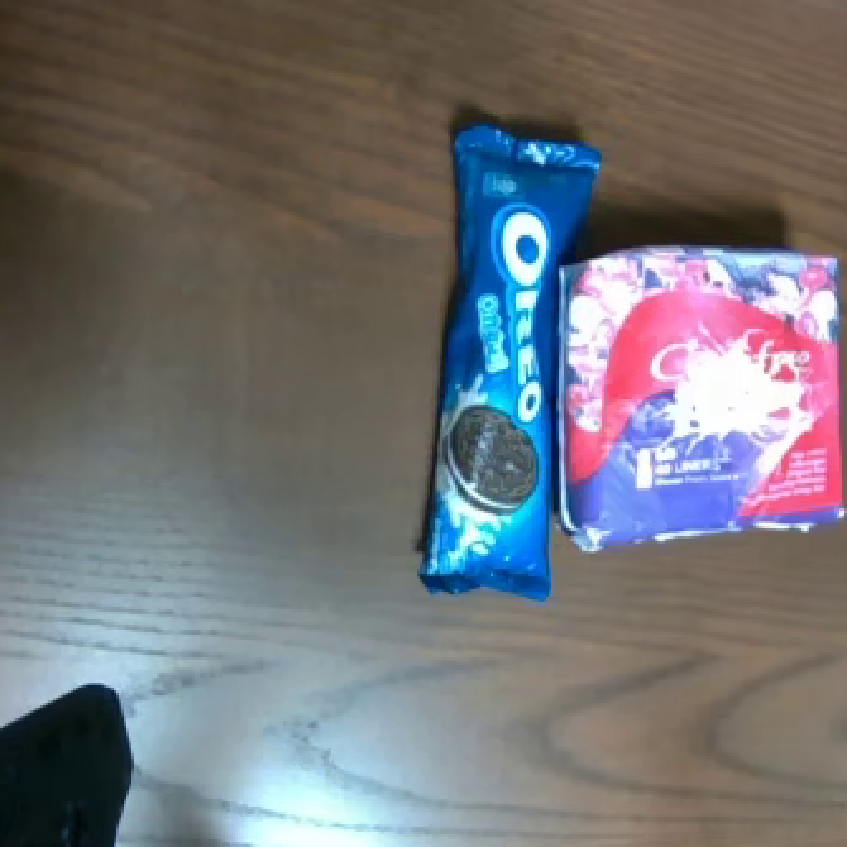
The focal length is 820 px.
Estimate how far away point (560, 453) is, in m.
0.346
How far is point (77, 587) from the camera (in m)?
0.322
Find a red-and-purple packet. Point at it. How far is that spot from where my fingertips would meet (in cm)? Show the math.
Where the fingertips would meet: at (503, 737), depth ~ 9.5 cm
Red-and-purple packet: at (699, 327), depth ~ 33.7 cm
Forward = object depth - fingertip depth = 33.7 - 9.5 = 24.2 cm
Right of the fingertips ~ 7.8 cm
Down from the fingertips ~ -8.3 cm
Straight-line distance = sqrt(forward**2 + right**2 + down**2) = sqrt(24.2**2 + 7.8**2 + (-8.3)**2) = 26.7 cm
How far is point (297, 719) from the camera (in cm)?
35.7
